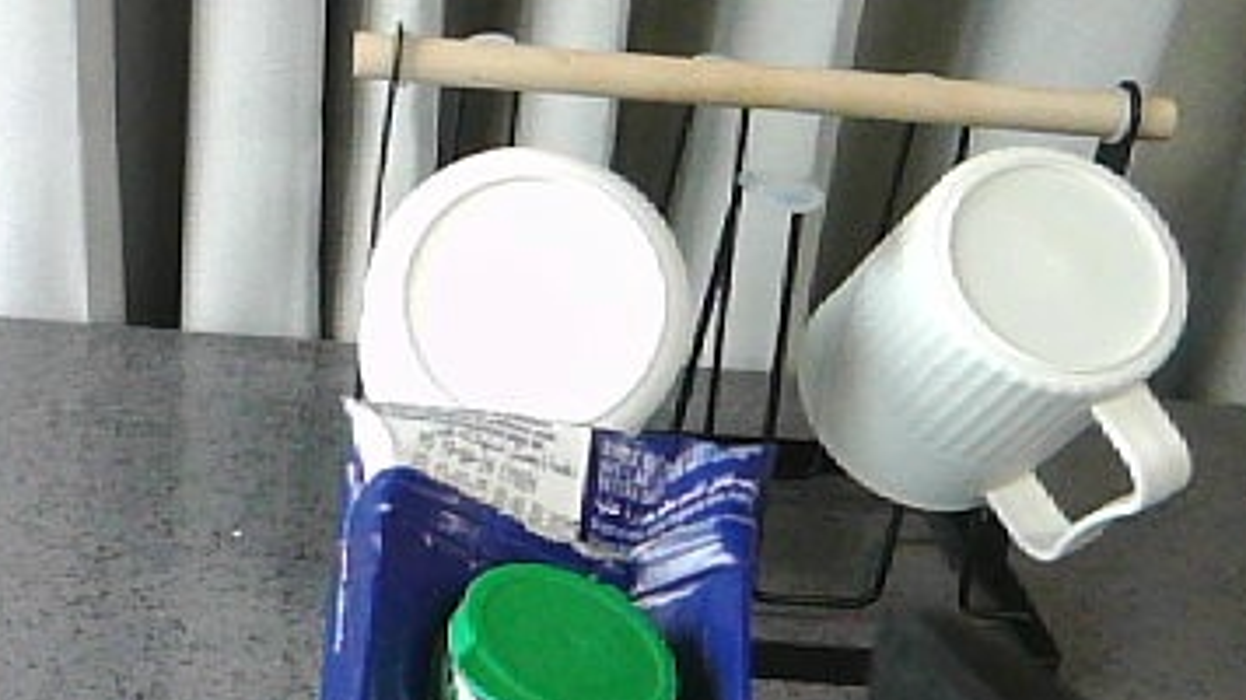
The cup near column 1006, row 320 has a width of 4 in.
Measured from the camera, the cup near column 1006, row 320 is 18 in away.
